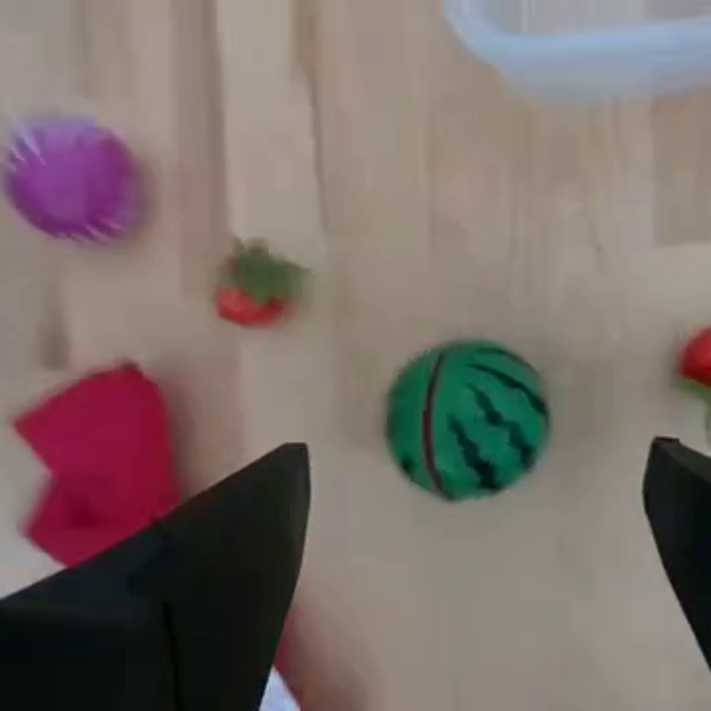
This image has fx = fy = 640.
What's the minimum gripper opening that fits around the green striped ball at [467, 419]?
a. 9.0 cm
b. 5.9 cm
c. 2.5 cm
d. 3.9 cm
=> b
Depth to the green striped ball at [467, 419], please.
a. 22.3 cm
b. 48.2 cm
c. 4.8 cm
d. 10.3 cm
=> a
